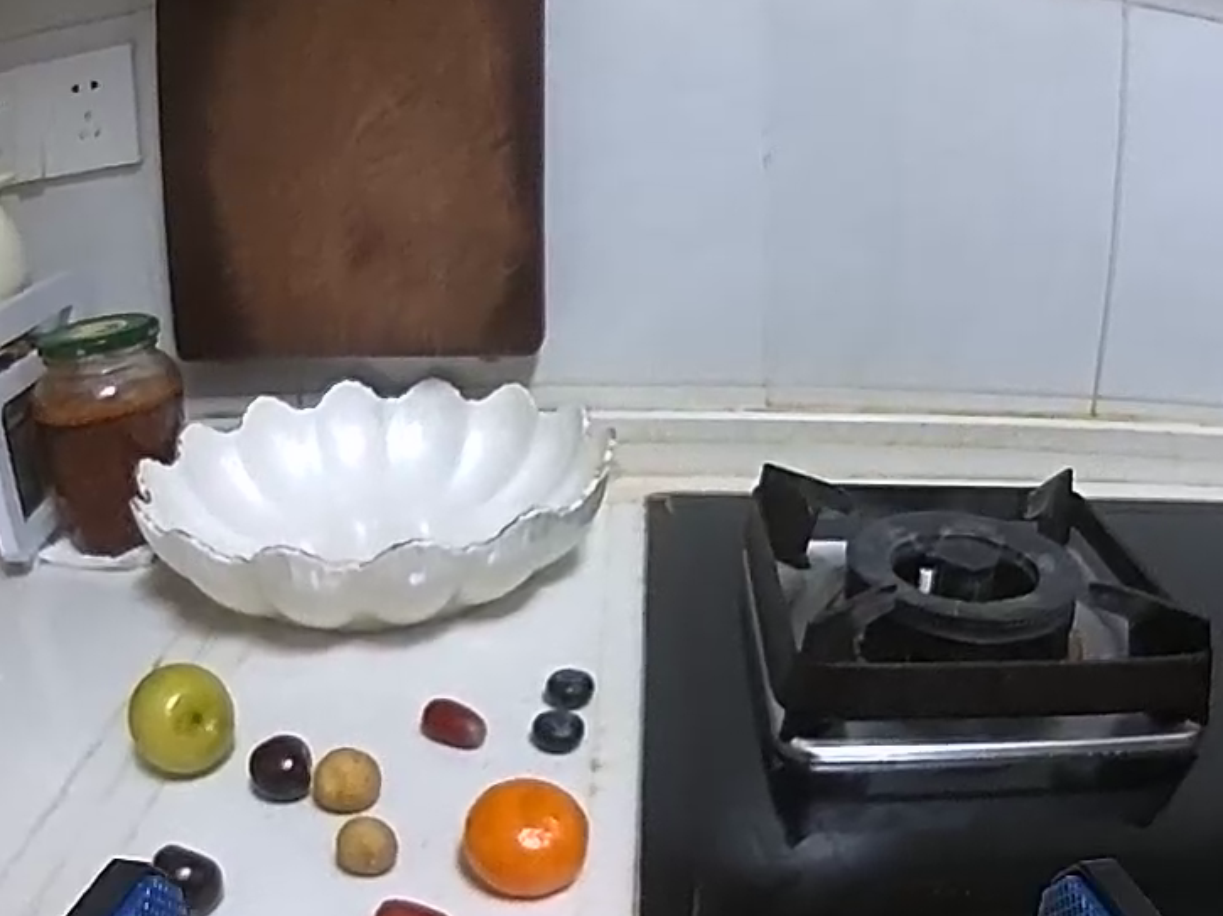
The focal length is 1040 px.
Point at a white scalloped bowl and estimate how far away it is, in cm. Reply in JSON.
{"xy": [375, 495], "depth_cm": 67.7}
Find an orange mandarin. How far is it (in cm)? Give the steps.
Location: (527, 835)
Edges: (462, 827), (588, 852)
Apparent size = sqrt((588 - 462)^2 + (852 - 827)^2) = 128 px
Real size: about 4.5 cm
Distance from the camera = focal length * real size / apparent size = 1040 * 4.5 / 128 = 36.6 cm
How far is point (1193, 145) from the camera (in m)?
0.620
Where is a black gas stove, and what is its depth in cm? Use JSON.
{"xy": [987, 630], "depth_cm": 44.4}
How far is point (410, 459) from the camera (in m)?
0.698
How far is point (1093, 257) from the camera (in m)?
0.663
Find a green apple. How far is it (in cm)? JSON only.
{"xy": [181, 722], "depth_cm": 40.5}
